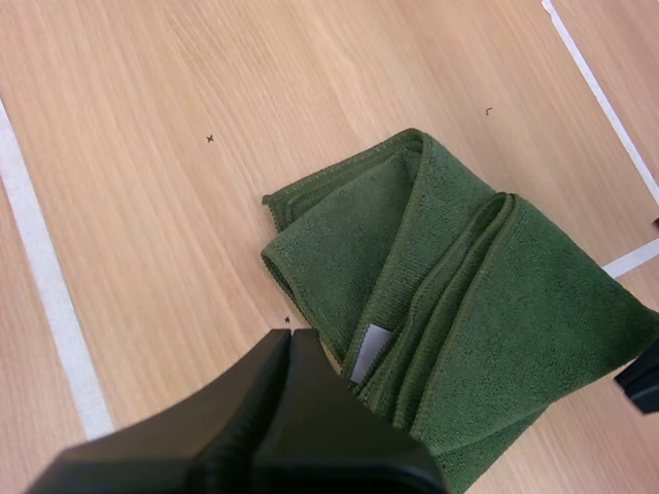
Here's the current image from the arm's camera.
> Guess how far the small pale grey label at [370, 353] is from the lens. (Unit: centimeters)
Estimated at 22.0 centimeters.
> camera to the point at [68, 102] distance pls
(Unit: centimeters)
23.1 centimeters, roughly.
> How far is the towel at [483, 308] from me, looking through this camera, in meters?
0.222 meters from the camera.
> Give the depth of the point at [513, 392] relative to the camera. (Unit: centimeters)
Roughly 21.4 centimeters from the viewpoint.
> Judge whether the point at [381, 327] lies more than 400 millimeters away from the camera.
no
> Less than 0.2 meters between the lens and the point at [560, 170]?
no
